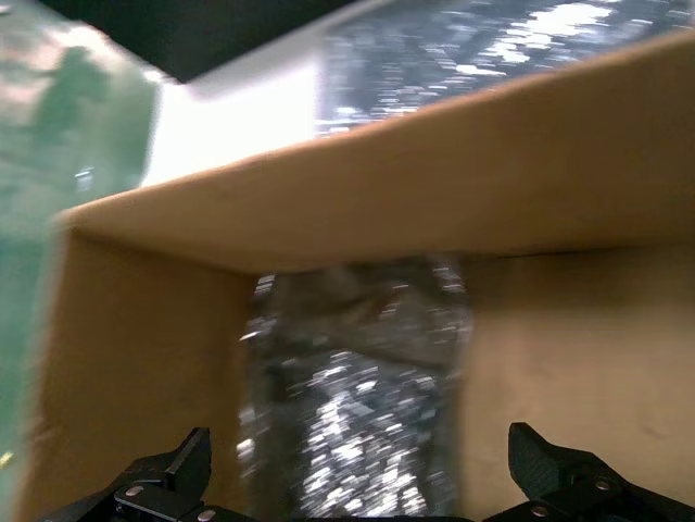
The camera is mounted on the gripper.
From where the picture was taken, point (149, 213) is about 20 cm away.
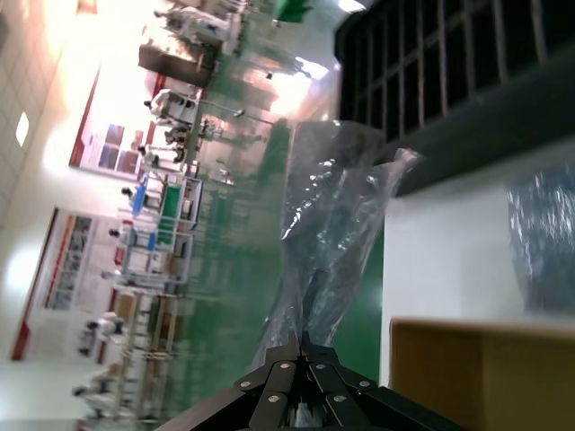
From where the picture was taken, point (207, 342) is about 456 cm away.
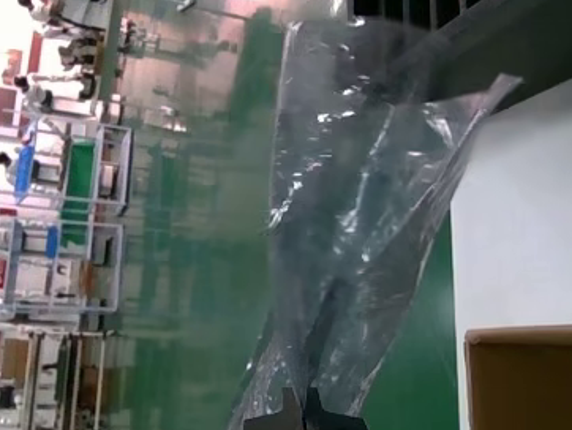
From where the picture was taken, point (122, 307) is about 640 cm away.
